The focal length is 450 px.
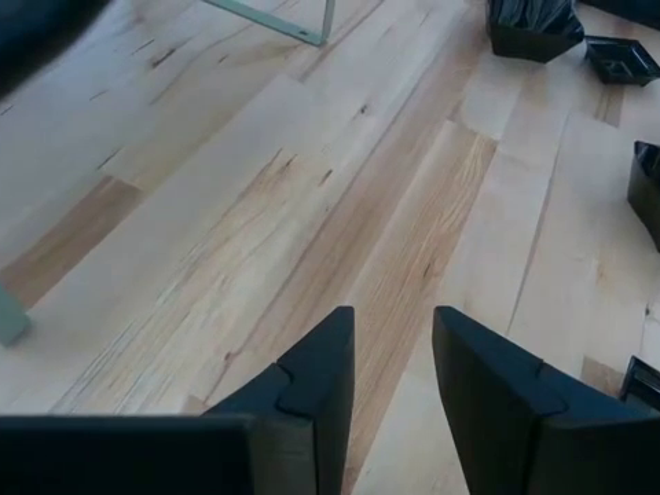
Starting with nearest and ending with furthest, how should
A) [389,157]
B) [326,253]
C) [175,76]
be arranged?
[326,253] < [389,157] < [175,76]

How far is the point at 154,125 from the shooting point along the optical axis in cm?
30.2

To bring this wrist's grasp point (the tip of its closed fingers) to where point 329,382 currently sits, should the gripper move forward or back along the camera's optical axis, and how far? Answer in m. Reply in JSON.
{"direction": "back", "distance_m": 0.041}

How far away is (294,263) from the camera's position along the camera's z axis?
251mm

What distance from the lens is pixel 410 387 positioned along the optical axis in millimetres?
216

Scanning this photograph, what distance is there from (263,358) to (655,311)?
23.3 cm

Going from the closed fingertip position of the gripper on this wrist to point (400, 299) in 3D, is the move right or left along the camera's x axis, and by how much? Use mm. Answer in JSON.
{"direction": "right", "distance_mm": 23}

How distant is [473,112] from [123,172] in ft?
0.84

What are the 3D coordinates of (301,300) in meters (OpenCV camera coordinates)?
(-0.015, 0.028, 0.238)

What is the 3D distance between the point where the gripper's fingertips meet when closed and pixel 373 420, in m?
0.11

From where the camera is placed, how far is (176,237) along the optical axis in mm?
254

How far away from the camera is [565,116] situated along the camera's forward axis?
36.0 cm

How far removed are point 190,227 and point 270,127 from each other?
0.323 feet

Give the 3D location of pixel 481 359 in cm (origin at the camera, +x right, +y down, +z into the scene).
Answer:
(2.6, 1.9, 7.4)

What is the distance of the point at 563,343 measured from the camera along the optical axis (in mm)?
238

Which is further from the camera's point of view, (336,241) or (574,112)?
(574,112)

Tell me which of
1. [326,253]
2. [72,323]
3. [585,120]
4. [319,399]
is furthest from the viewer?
[585,120]

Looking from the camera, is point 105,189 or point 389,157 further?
point 389,157

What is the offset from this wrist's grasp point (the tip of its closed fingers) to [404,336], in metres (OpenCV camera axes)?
(0.023, 0.026, 0.123)

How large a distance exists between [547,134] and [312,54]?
0.20 metres

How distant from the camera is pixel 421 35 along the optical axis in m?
0.41

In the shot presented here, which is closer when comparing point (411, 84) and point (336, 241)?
point (336, 241)

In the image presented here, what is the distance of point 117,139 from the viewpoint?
29.1 centimetres

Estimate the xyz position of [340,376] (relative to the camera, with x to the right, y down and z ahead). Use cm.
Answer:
(0.2, 2.2, 7.7)

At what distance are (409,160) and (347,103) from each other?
0.07 metres

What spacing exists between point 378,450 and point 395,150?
19.8 centimetres

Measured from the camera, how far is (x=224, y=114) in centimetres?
31.6
